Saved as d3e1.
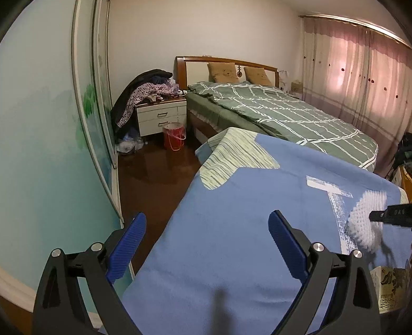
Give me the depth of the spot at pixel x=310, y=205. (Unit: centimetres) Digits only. 20.7
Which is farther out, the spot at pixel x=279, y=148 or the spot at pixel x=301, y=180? spot at pixel x=279, y=148
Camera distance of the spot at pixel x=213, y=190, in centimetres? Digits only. 23.2
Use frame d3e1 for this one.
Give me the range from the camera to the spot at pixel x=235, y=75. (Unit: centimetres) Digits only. 205.1
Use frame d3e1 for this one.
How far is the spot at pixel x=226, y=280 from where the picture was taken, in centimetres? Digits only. 12.9
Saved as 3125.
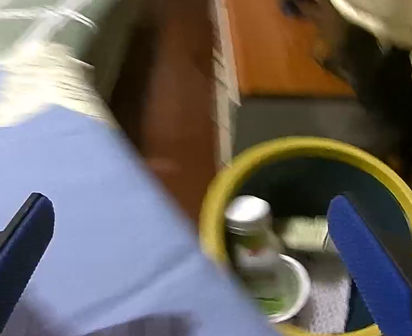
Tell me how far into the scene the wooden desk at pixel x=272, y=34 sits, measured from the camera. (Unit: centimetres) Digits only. 80.8
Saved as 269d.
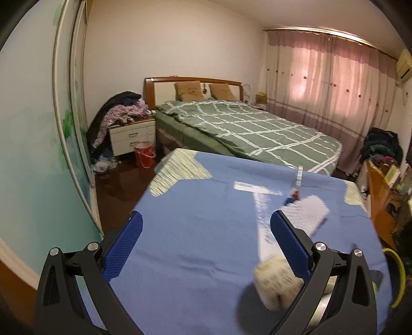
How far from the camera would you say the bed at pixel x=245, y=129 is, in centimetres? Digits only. 143.7
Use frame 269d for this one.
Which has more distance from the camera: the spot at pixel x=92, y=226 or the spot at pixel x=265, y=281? spot at pixel x=92, y=226
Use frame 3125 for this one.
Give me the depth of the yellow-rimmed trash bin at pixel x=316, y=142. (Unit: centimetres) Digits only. 37.4
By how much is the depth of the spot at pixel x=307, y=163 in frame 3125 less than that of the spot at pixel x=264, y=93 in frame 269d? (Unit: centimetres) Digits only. 275.6
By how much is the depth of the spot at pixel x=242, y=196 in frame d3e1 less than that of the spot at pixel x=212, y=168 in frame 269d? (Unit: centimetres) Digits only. 18.2
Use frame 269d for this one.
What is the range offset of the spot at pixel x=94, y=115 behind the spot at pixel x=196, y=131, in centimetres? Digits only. 28.3
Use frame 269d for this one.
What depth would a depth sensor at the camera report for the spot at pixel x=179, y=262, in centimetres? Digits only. 20.1
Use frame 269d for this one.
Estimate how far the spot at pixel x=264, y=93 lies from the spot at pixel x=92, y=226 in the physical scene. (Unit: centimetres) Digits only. 379.0
